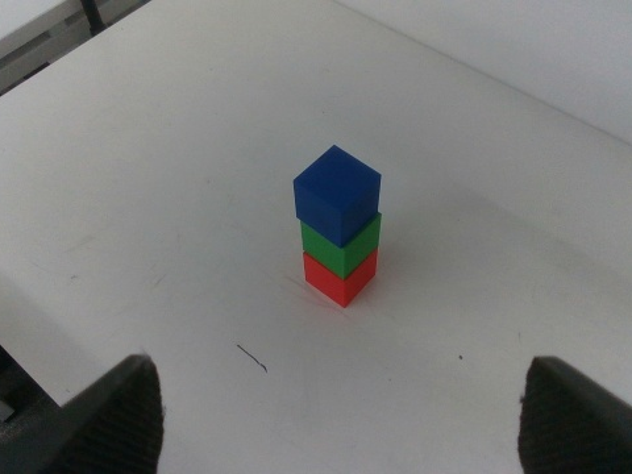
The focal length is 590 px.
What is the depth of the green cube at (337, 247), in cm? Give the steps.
Physical size ≈ 6.3 cm
Opposite edges: (306, 251), (378, 244)
Size in the image = sqrt((378 - 306)^2 + (251 - 244)^2) = 72 px
Depth = focal length * physical size / size in the image = 590 * 6.3 / 72 = 51.6 cm
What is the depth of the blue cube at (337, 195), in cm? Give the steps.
Physical size ≈ 6.8 cm
Opposite edges: (303, 171), (371, 219)
Size in the image = sqrt((371 - 303)^2 + (219 - 171)^2) = 83 px
Depth = focal length * physical size / size in the image = 590 * 6.8 / 83 = 48.3 cm
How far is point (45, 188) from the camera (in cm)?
64.2
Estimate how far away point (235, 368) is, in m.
0.523
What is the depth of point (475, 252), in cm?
58.5
